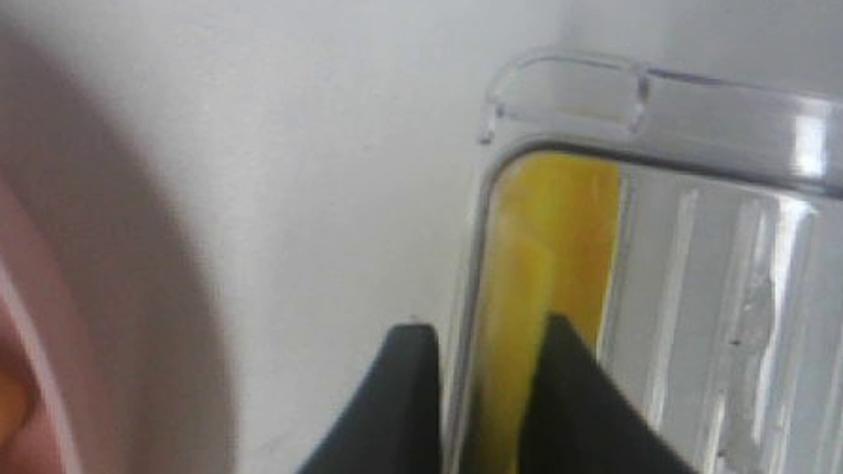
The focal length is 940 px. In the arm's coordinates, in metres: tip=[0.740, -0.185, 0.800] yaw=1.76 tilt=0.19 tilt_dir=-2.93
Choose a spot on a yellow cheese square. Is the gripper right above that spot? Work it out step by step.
Yellow cheese square: pixel (563, 224)
Spot straight below the gripper: (459, 254)
Offset right in the picture ≈ 0.020 m
Offset up in the picture ≈ 0.006 m
Picture right, in the arm's axes = (cos(yaw), sin(yaw)) = (cos(1.76), sin(1.76)) = (-0.188, 0.982)
Picture up, in the arm's axes = (-sin(yaw), cos(yaw)) = (-0.982, -0.188)
Move = offset right * picture right + offset up * picture up = 0.020 * (-0.188, 0.982) + 0.006 * (-0.982, -0.188) = (-0.010, 0.019) m
New position = tip + move = (0.740, -0.185) + (-0.010, 0.019) = (0.730, -0.166) m
Length of the move = sqrt((-0.010)^2 + 0.019^2) = 0.021 m
Lined up (within 0.02 m)? 0.021 >= 0.02, so no
